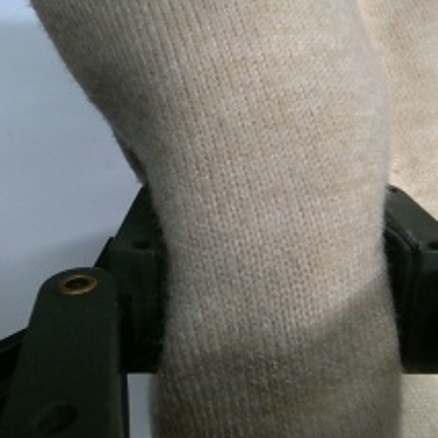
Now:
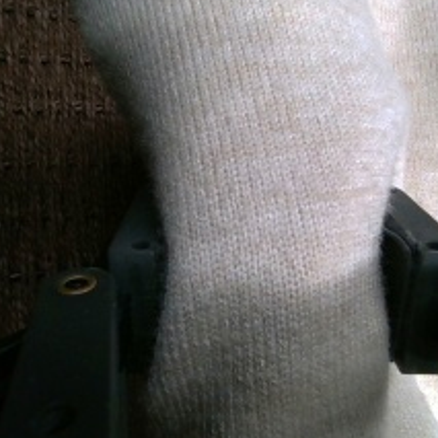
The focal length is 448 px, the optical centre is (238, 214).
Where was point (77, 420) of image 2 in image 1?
on the gripper
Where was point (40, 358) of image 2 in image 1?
on the gripper
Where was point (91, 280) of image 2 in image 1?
on the gripper
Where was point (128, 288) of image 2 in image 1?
on the gripper
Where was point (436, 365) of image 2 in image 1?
on the gripper
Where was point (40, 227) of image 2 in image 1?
out of view
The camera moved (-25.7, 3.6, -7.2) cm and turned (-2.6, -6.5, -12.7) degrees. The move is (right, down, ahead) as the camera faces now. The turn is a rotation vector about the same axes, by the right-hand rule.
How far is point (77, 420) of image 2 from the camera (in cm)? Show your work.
In image 1: it moves with the camera, so can't triangulate
Estimated depth ≈ 4.8 cm
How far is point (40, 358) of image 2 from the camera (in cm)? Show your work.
In image 1: it moves with the camera, so can't triangulate
Estimated depth ≈ 5.7 cm
